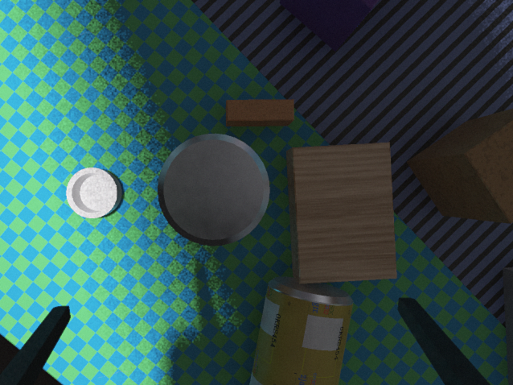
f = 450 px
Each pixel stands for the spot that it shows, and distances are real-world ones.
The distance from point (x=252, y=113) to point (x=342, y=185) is 89 mm.
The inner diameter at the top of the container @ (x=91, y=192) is 31 mm.
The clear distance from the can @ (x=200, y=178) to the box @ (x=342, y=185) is 28 mm.
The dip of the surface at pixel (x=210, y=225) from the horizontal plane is 0 deg.
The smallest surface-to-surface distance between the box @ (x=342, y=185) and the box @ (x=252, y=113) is 21 mm.
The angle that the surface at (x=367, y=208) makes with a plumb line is 90 deg.
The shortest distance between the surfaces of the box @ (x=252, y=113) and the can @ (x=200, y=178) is 21 mm.
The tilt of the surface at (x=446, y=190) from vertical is 0 deg.
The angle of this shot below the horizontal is 85 deg.
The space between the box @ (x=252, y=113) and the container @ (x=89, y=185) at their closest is 100 mm.
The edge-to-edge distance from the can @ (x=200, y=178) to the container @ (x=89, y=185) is 45 mm.
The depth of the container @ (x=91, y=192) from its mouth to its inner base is 18 mm.
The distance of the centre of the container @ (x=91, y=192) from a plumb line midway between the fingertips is 110 mm.
